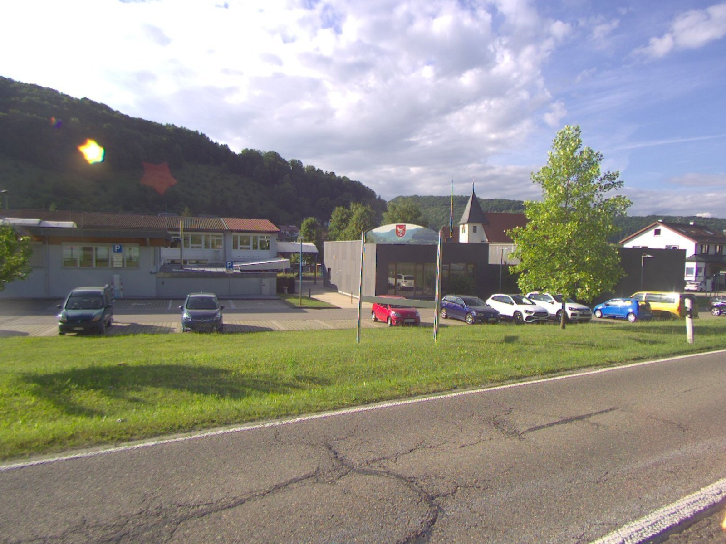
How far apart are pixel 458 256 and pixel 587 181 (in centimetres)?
2235

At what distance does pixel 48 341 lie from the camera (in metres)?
15.5

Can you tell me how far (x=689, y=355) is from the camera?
347 inches

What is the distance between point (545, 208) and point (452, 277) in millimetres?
19033

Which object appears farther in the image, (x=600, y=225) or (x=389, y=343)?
(x=600, y=225)

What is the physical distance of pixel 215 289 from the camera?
35.1 metres

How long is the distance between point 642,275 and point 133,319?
4870 centimetres

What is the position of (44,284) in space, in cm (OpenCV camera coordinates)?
(-2201, 80, 3011)

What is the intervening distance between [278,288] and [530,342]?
34.6m

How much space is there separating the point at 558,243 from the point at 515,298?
11246mm

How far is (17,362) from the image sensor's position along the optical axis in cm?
1093

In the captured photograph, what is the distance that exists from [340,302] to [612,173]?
68.8 feet

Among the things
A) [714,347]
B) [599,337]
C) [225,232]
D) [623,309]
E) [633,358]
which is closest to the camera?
[633,358]

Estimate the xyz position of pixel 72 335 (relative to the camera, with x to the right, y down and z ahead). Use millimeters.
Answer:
(-11143, 2327, 16742)

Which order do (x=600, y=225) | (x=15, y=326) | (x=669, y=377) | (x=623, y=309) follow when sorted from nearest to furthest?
(x=669, y=377) → (x=600, y=225) → (x=15, y=326) → (x=623, y=309)

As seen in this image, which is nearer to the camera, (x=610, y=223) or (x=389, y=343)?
(x=389, y=343)

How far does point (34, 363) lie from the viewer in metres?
10.8

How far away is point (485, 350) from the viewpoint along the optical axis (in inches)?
418

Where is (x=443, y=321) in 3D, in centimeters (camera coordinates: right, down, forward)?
(418, 248, 2326)

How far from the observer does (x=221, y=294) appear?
33522mm

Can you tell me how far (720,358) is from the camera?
858 cm

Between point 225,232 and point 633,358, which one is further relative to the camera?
point 225,232

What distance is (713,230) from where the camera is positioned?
256ft
